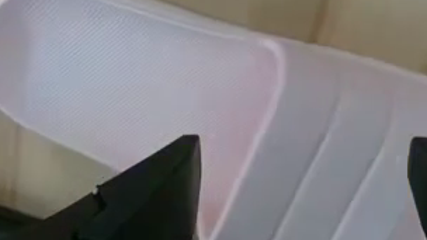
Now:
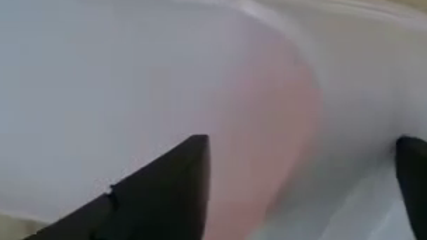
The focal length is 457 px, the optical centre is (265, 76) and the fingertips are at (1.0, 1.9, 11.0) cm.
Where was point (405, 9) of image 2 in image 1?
[386, 62]
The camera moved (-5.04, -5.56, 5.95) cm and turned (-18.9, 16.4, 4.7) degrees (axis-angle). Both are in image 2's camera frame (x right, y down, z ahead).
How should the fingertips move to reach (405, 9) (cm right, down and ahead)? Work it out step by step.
Same point in image 1: (386, 62)
Lens distortion: small
Corrected for the turn = (386, 62) rotated by (18.9, -16.4, -4.7) degrees = (247, -99)
Parallax in x = 247 - 405 = -158 px
Pixels from centre = 247 - 265 = -18 px
Depth = (focal length · move right - pixels from centre · move ahead) / parallax = (457 · (-5.04) - (-18) · 5.95) / (-158) = (-2303.28 - (-107.1)) / (-158) = -2196.18 / (-158) = 13.9 cm
Right of the camera = (x - centre x) · depth / focal length = (405 - 265) · 13.9 / 457 = 4.3 cm
Down from the camera = (y - centre y) · depth / focal length = (9 - 76) · 13.9 / 457 = -2.0 cm
Offset = (right, down, depth) - fingertips = (4.3, -2.0, 13.9) - (1.0, 1.9, 11.0) = (3.3, -3.9, 2.9) cm
Between the fingers? no
